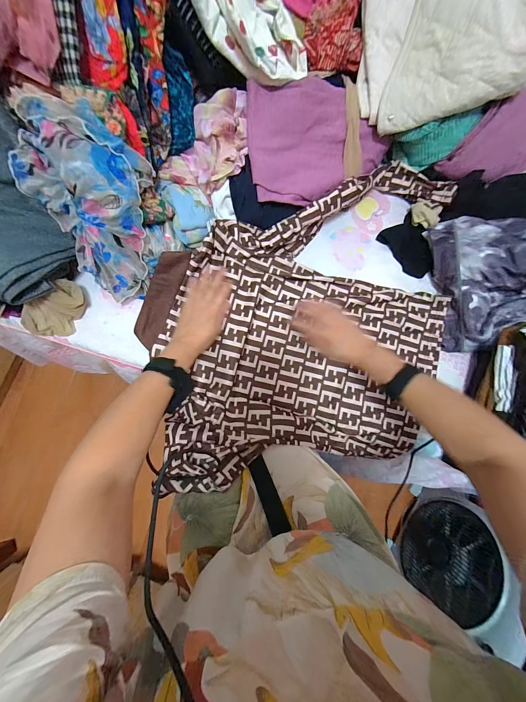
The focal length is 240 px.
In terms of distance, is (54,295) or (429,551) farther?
(429,551)

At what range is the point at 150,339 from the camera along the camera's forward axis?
0.487m

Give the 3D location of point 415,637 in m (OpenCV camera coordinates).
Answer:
(0.120, 0.224, 0.191)

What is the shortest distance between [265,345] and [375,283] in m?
0.293

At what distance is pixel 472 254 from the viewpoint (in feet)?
1.596

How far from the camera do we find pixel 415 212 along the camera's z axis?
0.551 meters

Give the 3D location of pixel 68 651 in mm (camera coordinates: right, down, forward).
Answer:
(-120, 185, 151)

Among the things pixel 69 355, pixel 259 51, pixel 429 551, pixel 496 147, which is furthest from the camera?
pixel 429 551

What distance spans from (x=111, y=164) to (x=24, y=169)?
0.390 ft

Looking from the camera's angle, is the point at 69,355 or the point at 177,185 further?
the point at 69,355

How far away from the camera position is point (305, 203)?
0.483m

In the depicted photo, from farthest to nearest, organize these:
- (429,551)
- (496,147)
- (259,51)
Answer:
(429,551) > (496,147) > (259,51)

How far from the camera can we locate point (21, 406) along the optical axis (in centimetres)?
96.3

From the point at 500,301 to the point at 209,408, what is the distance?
2.157ft

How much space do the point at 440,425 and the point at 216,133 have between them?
0.598 m

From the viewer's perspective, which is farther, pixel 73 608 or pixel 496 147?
pixel 496 147

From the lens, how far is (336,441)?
0.525 meters

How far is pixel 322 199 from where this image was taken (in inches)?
19.10

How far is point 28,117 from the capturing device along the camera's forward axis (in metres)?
0.358

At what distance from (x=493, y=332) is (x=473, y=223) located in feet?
0.761

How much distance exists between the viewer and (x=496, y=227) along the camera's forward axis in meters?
0.489

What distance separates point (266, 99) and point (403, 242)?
40.3cm

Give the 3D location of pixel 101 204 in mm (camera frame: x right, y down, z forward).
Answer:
(-251, -227, 380)
